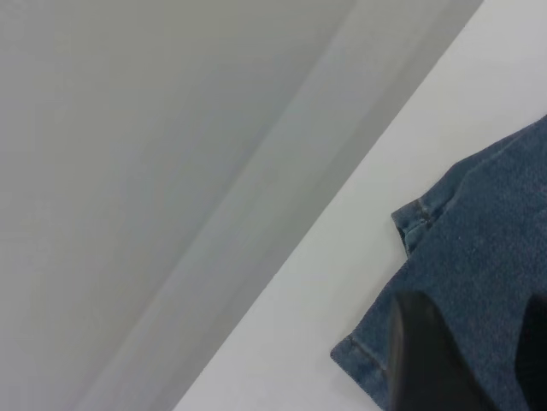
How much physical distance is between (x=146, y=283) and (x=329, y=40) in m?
0.219

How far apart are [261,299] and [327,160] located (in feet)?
0.339

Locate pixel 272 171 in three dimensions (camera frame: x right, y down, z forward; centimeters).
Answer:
(-0.5, -2.9, 37.4)

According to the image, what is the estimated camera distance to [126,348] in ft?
1.281

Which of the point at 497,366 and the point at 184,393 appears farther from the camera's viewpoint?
the point at 184,393

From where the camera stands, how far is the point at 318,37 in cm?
37.2

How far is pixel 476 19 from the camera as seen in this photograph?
323mm

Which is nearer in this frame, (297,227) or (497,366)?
(497,366)

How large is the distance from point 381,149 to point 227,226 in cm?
12.5

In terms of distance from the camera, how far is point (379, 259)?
0.301m

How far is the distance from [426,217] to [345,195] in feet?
0.202

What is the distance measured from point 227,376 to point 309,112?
18.7cm

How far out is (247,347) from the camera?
0.335 metres

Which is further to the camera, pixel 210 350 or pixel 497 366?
pixel 210 350

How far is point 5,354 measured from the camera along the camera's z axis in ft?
1.176

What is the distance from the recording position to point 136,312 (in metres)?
0.388

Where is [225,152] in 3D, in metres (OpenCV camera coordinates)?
(-0.039, -0.042, 0.373)

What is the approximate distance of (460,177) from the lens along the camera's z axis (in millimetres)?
283

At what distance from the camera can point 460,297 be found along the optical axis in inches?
10.20

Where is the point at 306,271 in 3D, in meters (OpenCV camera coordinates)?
(0.017, 0.038, 0.329)

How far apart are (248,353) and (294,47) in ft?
0.693
